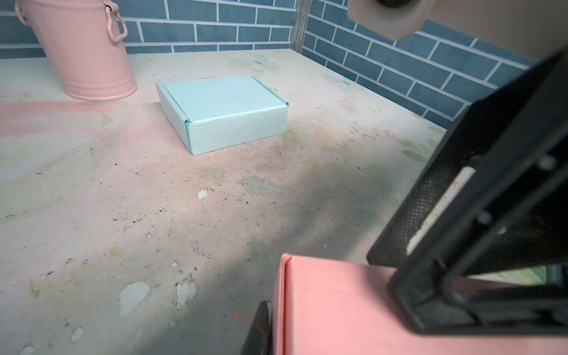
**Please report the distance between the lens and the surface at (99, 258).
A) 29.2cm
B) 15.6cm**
B

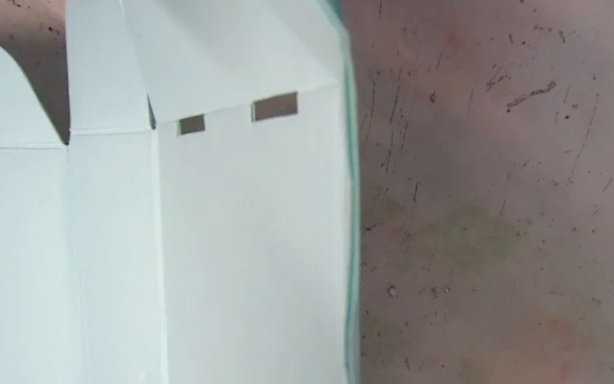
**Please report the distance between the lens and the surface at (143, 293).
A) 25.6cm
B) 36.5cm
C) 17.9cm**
C

